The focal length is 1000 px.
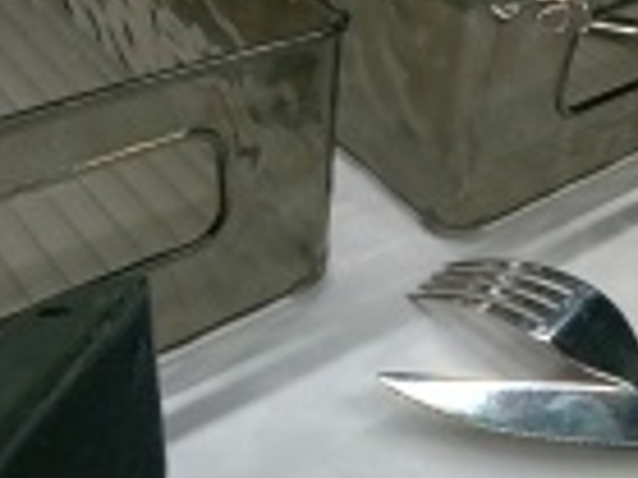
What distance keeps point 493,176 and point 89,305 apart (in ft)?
0.635

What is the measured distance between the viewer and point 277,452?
0.225m

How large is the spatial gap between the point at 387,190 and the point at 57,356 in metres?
0.219

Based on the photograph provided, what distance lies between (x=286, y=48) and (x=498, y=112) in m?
0.069

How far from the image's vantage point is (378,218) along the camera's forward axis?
0.288 meters

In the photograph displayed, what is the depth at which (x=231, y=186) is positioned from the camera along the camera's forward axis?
0.735ft

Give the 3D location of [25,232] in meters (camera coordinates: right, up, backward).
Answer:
(-0.076, 0.002, -0.277)

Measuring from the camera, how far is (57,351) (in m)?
0.084

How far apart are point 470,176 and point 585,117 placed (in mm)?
43

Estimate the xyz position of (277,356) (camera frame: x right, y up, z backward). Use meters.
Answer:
(-0.009, -0.029, -0.247)

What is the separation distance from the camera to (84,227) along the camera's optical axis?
0.913 feet

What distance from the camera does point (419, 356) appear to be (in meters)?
0.248

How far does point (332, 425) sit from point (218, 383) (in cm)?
3.0

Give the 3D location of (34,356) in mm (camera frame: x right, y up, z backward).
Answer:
(-23, -10, -84)

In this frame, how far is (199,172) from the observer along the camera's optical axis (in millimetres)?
297

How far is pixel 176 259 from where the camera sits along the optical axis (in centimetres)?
22.6

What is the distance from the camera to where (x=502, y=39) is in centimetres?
23.9
